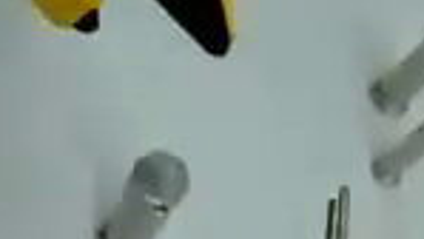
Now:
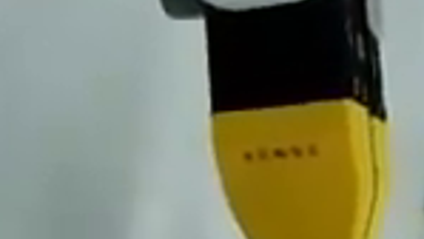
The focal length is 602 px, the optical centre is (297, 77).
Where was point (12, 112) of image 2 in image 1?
out of view
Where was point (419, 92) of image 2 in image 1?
out of view
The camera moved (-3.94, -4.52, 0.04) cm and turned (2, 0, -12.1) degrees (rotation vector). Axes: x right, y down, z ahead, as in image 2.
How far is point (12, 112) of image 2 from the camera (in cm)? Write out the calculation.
Same point in image 1: out of view, so can't triangulate
Depth by eye: about 24.0 cm
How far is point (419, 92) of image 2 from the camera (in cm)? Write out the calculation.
Same point in image 1: out of view, so can't triangulate
Depth by eye: about 41.5 cm
